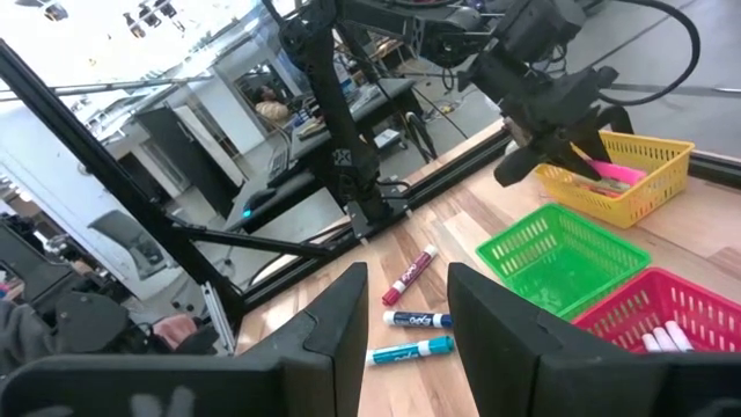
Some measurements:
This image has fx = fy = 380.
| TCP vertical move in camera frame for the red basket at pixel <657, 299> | down |
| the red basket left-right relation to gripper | right |
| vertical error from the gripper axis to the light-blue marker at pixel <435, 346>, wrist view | down 23.8 cm |
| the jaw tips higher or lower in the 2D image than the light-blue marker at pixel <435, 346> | higher |
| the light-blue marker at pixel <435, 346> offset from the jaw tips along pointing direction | 24.7 cm |
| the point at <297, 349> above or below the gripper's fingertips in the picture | below |
